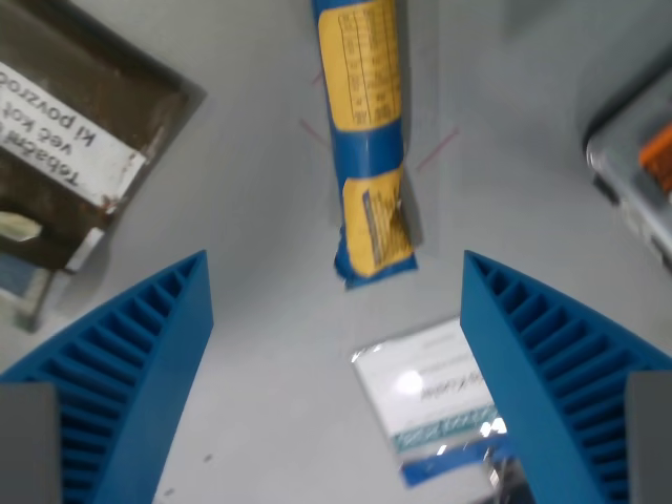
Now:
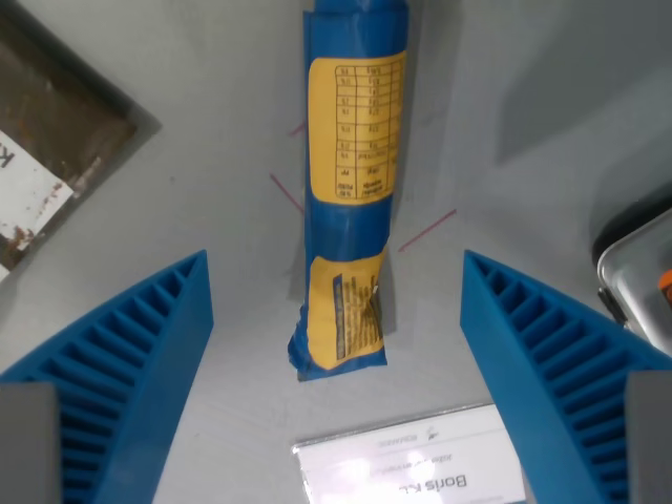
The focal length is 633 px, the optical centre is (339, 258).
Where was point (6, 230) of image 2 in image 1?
[96, 198]
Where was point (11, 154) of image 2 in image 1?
[92, 134]
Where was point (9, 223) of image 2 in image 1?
[98, 192]
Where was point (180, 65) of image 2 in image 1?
[215, 40]
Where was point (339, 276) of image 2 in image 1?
[367, 192]
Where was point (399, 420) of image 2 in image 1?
[439, 321]
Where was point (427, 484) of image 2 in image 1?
[470, 378]
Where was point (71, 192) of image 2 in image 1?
[144, 159]
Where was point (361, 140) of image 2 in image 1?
[367, 72]
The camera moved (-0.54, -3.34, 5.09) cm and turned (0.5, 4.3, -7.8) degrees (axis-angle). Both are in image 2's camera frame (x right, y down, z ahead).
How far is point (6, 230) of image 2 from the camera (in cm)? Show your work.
Match in image 1: (96, 198)
Lens distortion: small
Corrected for the turn = (96, 198) rotated by (-0.5, -4.3, 7.8) degrees = (51, 165)
Shift in y = 165 - 230 = -65 px
Pixels from centre = 165 - 258 = -93 px
Depth = (focal length × move down - pixels from centre × move ahead) / shift = (633 × (-3.34) - (-93) × 5.09) / (-65) = (-2114.22 - (-473.37)) / (-65) = -1640.85 / (-65) = 25.2 cm
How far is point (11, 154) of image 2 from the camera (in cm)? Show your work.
Match in image 1: (92, 134)
Lens distortion: small
Corrected for the turn = (92, 134) rotated by (-0.5, -4.3, 7.8) degrees = (56, 99)
Shift in y = 99 - 154 = -55 px
Pixels from centre = 99 - 258 = -159 px
Depth = (focal length × move down - pixels from centre × move ahead) / shift = (633 × (-3.34) - (-159) × 5.09) / (-55) = (-2114.22 - (-809.31)) / (-55) = -1304.91 / (-55) = 23.7 cm
